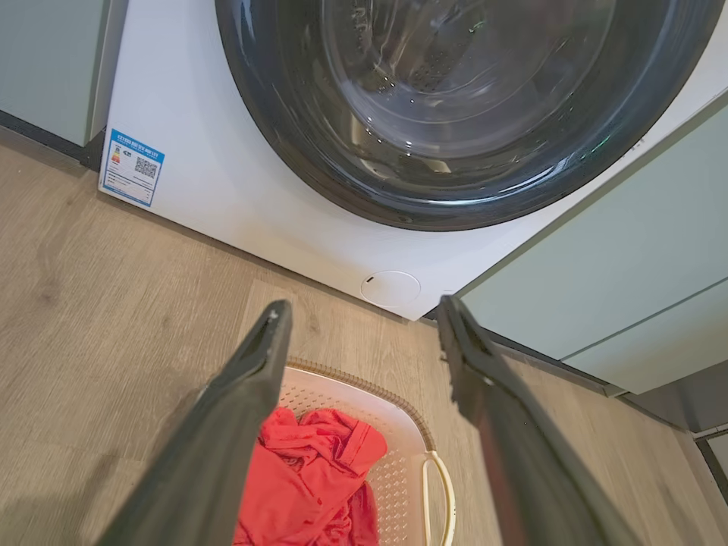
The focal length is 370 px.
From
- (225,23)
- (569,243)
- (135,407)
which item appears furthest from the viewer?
(569,243)

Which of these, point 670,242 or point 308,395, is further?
point 670,242

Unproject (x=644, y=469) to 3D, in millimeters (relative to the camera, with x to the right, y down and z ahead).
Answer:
(820, 579, 1049)

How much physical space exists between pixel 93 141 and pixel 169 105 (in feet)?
0.49

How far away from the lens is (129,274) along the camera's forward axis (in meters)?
0.54

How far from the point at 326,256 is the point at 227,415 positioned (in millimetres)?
562

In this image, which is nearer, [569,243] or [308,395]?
[308,395]

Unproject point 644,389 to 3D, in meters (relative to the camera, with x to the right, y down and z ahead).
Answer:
(0.896, 0.373, 1.146)

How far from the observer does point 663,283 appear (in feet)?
2.36

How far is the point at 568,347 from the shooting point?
914 millimetres

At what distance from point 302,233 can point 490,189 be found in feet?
0.96

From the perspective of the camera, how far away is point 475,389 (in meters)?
0.08

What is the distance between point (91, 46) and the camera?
1.330ft

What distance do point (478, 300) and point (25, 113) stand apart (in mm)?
777

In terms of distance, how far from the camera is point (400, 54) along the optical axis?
41.4cm

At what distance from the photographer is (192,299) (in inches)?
22.47

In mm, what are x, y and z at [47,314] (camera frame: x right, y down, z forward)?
(-388, 51, 455)

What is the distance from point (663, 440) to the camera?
4.016ft

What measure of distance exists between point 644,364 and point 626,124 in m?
0.88

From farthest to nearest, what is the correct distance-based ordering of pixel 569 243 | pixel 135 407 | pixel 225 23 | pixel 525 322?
pixel 525 322, pixel 569 243, pixel 135 407, pixel 225 23

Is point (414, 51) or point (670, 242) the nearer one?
point (414, 51)

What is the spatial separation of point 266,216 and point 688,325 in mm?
994

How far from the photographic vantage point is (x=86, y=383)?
0.44 meters
